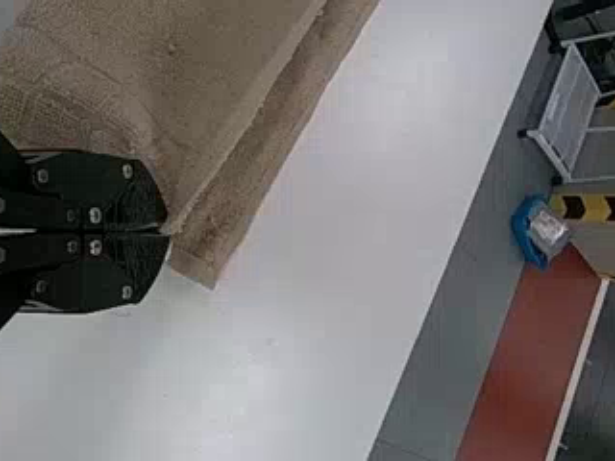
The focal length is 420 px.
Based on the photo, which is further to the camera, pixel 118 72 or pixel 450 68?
pixel 450 68

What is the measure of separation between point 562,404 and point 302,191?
2726 millimetres

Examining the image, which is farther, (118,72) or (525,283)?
(525,283)

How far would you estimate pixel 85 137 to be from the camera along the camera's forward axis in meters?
0.243

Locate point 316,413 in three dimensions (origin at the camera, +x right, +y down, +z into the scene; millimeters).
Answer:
(7, 158, 359)

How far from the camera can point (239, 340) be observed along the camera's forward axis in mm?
314

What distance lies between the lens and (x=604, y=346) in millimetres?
2667

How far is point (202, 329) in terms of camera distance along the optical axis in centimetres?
29.7

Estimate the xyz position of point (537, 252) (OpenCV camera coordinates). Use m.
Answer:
(1.099, 0.106, 1.985)

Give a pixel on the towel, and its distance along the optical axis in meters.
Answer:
[152,77], 0.259 meters

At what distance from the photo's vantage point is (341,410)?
1.226 ft

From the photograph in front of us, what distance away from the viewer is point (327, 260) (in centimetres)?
35.5

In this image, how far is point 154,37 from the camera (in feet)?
0.846

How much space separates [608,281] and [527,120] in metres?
1.363

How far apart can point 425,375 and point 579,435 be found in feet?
5.322

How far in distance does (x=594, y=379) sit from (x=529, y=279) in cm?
113.3

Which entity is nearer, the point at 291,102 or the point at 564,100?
the point at 291,102

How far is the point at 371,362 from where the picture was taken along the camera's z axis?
1.282 ft
